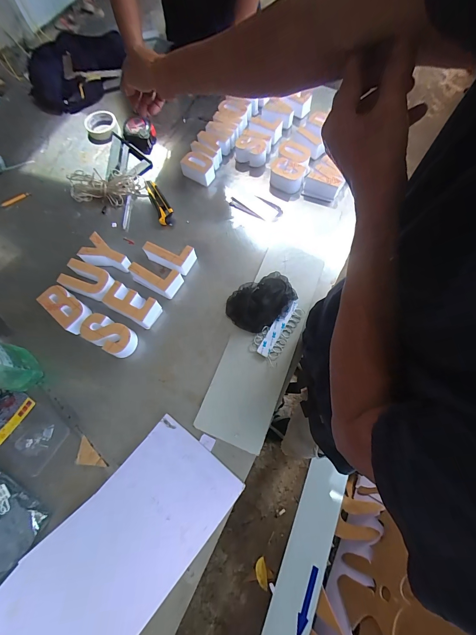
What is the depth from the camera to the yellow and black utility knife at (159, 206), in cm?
74.1
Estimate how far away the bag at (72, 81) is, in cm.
84.9
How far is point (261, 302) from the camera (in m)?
0.577
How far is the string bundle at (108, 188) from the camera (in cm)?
74.0
